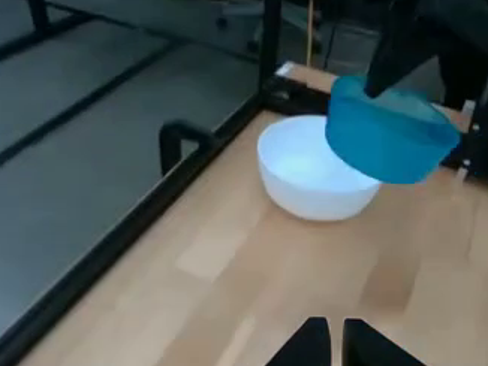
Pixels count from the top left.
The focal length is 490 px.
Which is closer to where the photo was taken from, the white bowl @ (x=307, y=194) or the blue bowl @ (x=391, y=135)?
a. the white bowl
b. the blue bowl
b
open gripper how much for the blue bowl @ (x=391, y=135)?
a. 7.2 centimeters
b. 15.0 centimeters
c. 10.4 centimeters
c
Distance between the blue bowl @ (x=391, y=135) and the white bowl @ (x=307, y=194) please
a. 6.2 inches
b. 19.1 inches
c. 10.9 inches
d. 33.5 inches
a
